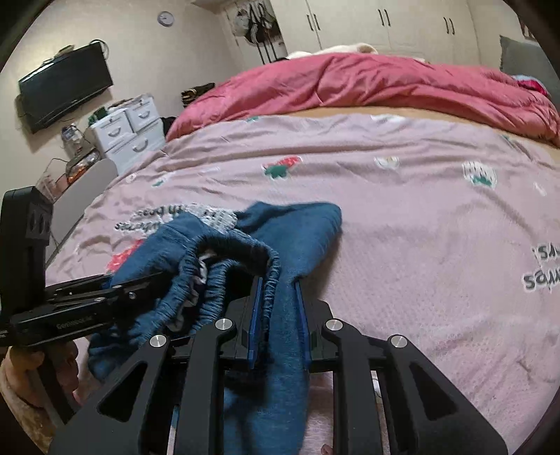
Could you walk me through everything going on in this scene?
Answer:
A black gripper reaches over a bed where crumpled blue clothing lies on a pale pink printed cover, and a hand is visible at the lower left. A bunched-up reddish-pink cover lies across the far side of the bed. Behind it are light-coloured cabinets, a small white set of drawers and a dark screen.
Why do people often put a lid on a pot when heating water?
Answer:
A lid keeps the heat in so the water boils faster.
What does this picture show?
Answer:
It shows a black gripper over a bed with crumpled blue clothing on a pale pink patterned cover.
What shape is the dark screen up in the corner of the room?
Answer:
It is rectangular.
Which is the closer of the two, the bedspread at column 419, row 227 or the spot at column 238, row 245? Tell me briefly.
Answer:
Looks like the spot at column 238, row 245.
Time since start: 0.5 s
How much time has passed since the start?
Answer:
It has been 0.5 s since the start.
